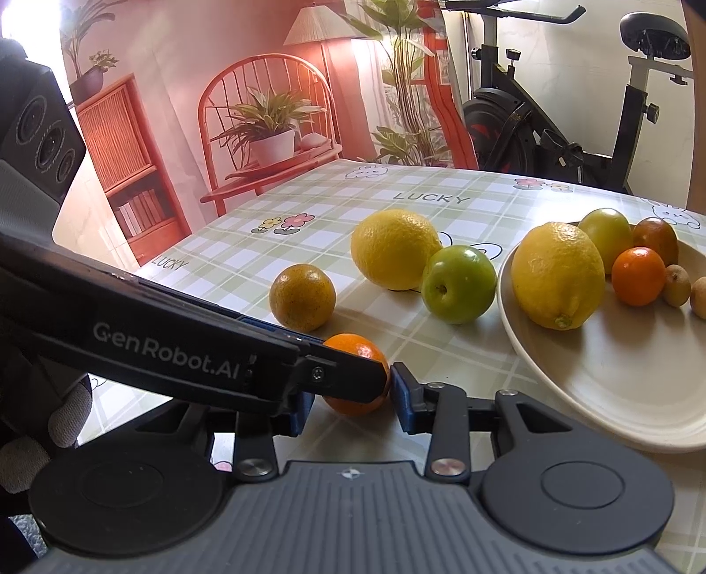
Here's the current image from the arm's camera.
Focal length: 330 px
Depth to the plate @ <618, 380>, please. Measure in centimeters. Maybe 12.0 cm.
Depth to the point at <206, 108>, please. Measure in centimeters. About 71.5 cm from the camera.
Estimate how far from the lens the point at <399, 520> is. Measure in centimeters. It's 4.1 cm away.
Quick one: depth of the point at <207, 193>? Measure in centimeters. Its depth is about 82.3 cm.
what is distance between the plate @ <618, 380> and the point at <506, 233>
Measure in centimeters. About 17.2 cm.
